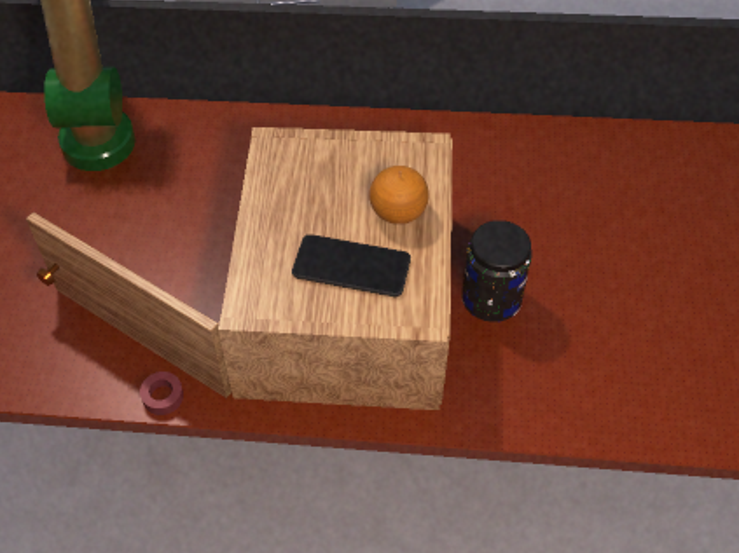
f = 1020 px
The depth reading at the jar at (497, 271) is 1.3 m.
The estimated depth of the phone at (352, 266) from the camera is 1.3 m.
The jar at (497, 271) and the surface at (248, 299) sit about 0.3 m from each other.
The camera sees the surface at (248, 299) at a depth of 1.3 m.
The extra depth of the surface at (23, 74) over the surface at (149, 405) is 0.5 m.
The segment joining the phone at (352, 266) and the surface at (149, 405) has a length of 0.3 m.
